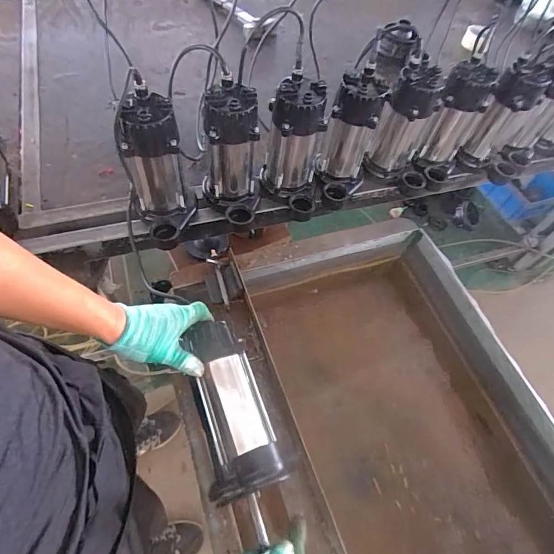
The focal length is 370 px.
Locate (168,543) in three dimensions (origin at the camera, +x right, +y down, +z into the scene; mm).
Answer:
(-306, 750, 1044)

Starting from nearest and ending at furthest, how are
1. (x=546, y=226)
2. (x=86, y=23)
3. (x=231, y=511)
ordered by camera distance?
(x=231, y=511)
(x=86, y=23)
(x=546, y=226)

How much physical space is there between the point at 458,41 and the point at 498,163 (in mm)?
603

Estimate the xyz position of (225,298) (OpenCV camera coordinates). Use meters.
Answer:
(-0.091, 0.039, 0.659)

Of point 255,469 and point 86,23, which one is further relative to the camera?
point 86,23

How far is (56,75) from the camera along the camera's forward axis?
96.1cm

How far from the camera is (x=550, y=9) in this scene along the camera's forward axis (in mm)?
1266

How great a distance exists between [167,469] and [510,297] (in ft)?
4.986

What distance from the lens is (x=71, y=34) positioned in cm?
105.6

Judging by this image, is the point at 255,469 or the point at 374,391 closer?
the point at 255,469

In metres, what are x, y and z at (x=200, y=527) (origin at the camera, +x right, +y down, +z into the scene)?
(-0.227, 0.745, 1.100)

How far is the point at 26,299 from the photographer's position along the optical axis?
1.294 feet

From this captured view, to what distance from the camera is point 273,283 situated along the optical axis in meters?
0.791

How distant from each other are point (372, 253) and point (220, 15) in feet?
2.844

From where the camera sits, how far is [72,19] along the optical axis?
3.625ft

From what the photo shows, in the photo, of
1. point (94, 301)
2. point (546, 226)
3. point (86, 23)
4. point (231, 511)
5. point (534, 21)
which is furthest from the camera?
point (546, 226)

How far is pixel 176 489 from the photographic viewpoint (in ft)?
3.649

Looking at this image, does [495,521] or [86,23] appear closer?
[495,521]

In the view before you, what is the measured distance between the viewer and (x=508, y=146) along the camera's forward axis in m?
0.896

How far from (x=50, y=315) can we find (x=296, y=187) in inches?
20.55

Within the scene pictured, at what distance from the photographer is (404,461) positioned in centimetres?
73.8

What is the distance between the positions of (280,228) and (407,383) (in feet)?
2.153

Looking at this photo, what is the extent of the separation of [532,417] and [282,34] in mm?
1203
